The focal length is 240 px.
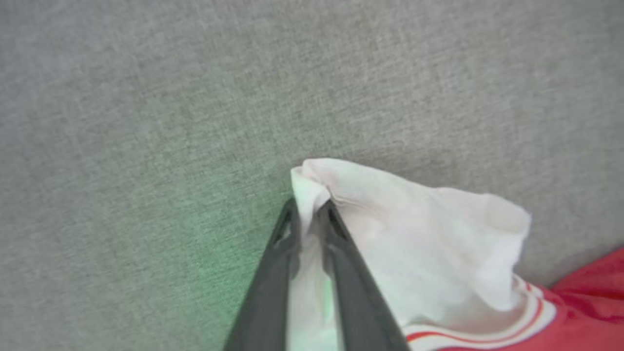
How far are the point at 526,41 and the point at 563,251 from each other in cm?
9.6

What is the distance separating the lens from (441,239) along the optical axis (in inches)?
3.71

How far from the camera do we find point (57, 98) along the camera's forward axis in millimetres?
100

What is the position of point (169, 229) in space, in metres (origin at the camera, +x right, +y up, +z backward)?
(-0.065, -0.030, -0.108)

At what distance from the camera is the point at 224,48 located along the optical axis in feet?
0.307

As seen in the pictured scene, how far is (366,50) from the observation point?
92 mm

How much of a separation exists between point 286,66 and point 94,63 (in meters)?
0.082

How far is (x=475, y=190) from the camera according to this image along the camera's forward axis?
10.0 centimetres

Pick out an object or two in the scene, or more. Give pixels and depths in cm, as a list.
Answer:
- white sleeve [414,233]: 9.6 cm

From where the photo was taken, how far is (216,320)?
117mm

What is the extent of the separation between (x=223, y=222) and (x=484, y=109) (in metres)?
0.119

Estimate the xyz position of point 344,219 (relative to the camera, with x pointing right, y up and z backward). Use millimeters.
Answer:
(13, -22, -96)

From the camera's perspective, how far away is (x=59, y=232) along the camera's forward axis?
109 millimetres

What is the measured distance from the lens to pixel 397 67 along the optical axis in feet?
0.303

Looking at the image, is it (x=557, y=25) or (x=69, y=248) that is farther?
(x=69, y=248)
